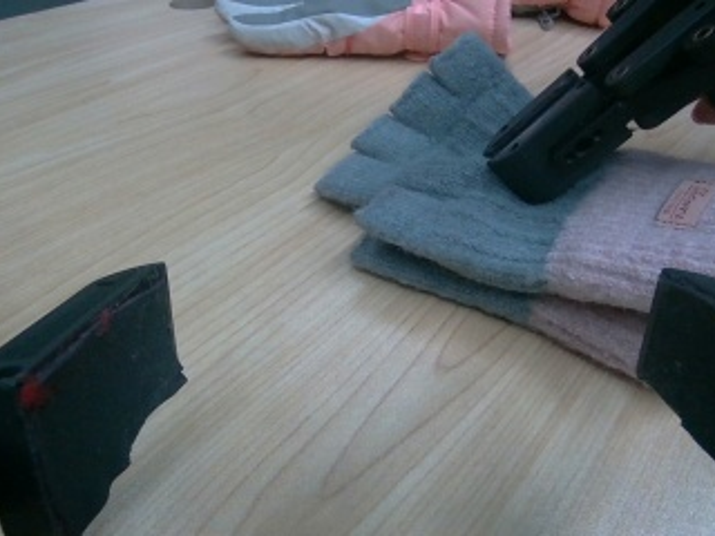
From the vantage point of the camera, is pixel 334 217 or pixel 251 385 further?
pixel 334 217

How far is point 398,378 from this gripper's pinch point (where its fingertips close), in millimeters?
41

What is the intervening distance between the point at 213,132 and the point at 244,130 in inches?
0.65

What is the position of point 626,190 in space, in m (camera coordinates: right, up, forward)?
(0.089, 0.025, 0.159)

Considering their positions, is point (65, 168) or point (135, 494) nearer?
point (135, 494)

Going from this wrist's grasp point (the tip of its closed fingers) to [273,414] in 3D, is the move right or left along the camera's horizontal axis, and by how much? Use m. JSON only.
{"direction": "left", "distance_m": 0.034}

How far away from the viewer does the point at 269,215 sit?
8.03 inches

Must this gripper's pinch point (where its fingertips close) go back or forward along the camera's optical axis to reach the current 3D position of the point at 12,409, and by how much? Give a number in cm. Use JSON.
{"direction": "back", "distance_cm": 5.7}

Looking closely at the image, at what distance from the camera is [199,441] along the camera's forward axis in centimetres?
13.2

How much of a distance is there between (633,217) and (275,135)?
174mm

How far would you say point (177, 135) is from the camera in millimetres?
255

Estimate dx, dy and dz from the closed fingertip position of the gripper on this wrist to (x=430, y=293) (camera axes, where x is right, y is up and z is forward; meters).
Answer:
(0.015, -0.001, 0.057)

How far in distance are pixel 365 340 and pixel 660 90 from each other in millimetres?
114

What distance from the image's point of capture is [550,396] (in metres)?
0.140

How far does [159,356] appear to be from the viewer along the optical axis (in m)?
0.086

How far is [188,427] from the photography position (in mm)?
135

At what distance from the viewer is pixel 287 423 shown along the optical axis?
0.443ft

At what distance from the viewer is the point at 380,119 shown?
0.215 metres

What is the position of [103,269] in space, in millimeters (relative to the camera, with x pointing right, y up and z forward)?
(-95, 0, 181)

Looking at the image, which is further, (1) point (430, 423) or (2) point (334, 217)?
(2) point (334, 217)

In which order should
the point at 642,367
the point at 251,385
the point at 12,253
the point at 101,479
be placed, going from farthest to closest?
the point at 12,253 > the point at 251,385 > the point at 642,367 > the point at 101,479

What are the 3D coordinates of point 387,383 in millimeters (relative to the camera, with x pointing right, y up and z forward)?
(9, -34, 144)

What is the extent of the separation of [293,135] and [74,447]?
0.210 metres

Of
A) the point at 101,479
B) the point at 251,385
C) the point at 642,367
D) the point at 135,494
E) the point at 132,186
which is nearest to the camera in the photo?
the point at 101,479

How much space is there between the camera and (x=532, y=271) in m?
0.146

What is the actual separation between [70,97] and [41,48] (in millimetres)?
106

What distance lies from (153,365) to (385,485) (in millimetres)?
69
